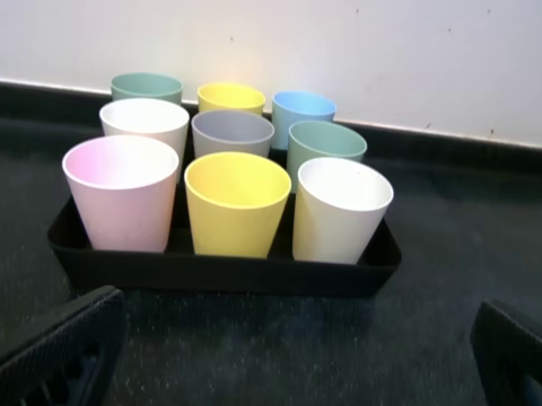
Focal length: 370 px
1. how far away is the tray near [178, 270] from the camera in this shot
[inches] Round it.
Roughly 10 inches from the viewpoint.
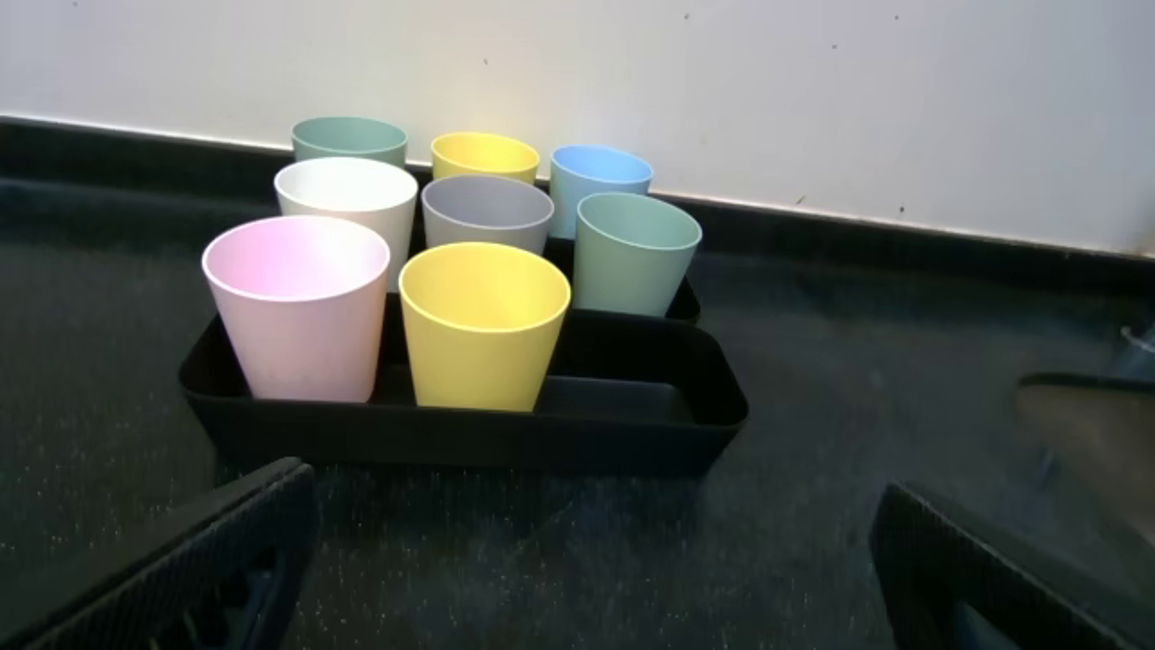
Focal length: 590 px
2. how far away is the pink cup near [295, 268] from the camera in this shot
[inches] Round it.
Roughly 11 inches from the viewpoint.
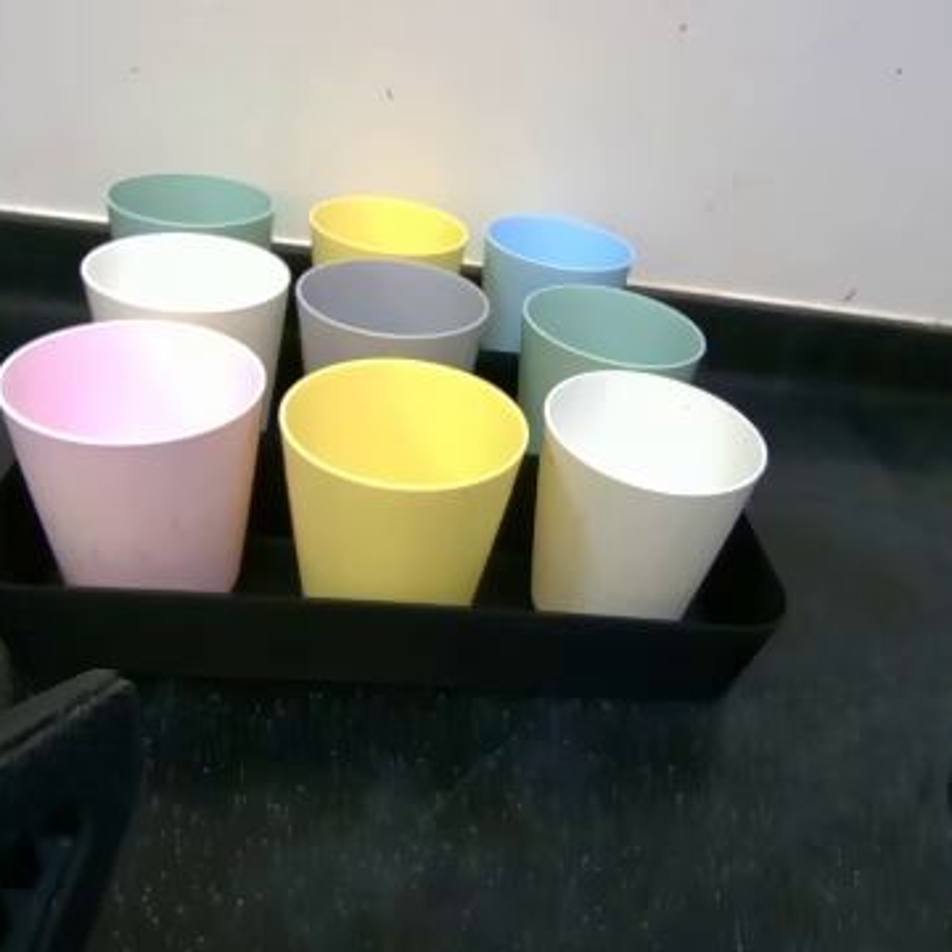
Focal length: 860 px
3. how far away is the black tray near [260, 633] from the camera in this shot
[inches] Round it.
Roughly 10 inches from the viewpoint.
